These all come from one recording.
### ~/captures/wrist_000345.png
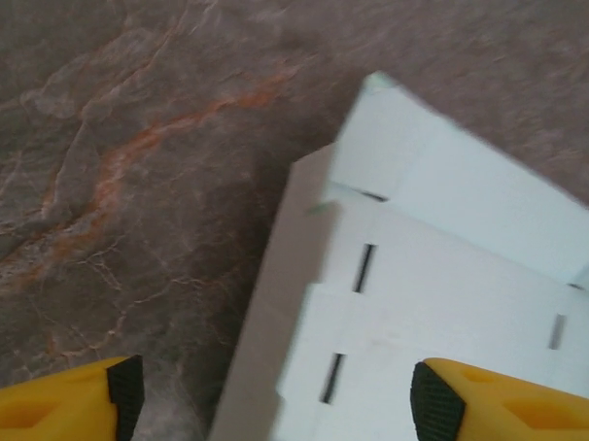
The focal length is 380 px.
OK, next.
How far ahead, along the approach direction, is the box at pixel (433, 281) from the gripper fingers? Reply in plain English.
In the gripper's forward direction, the gap from the tips to the box at pixel (433, 281) measures 7.5cm.
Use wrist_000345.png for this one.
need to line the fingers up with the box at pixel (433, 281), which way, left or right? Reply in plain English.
Measured against the claw, the box at pixel (433, 281) lies right.
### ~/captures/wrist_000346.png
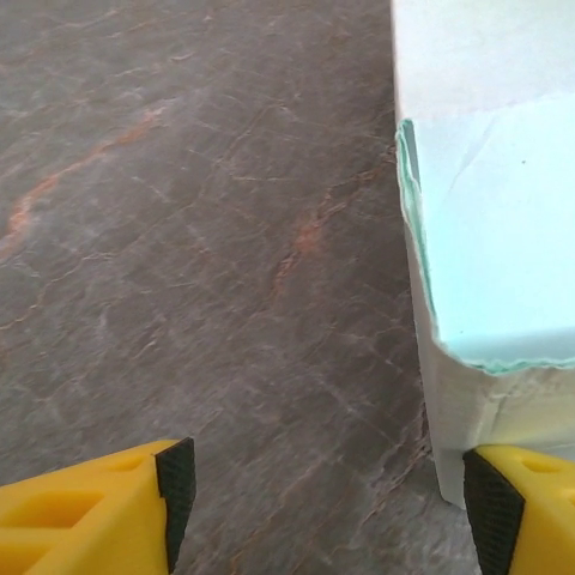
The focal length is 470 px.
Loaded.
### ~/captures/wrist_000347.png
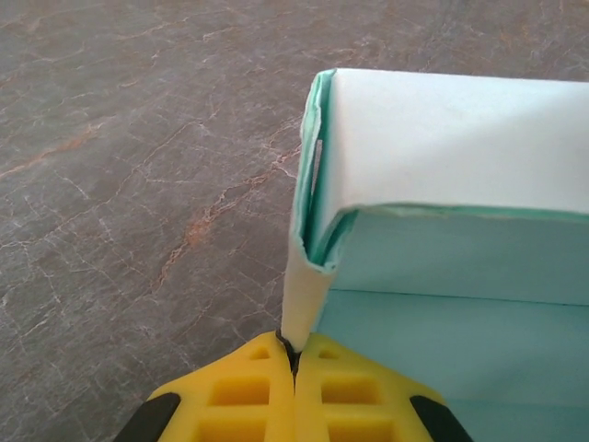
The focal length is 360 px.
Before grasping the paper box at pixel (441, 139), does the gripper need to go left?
No.
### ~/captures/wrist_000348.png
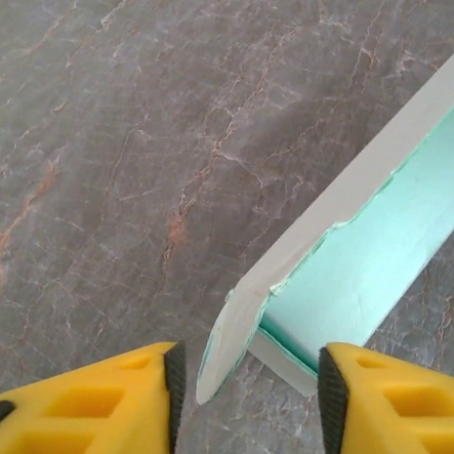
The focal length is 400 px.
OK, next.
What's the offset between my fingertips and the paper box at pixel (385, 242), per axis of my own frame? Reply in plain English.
Getting the fingertips onto the paper box at pixel (385, 242) requires moving 4.5cm to the right, 0.3cm up and 5.0cm forward.
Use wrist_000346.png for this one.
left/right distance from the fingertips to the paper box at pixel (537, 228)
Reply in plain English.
Relative to the jaws, the side-to-side position of the paper box at pixel (537, 228) is 3.0cm to the right.
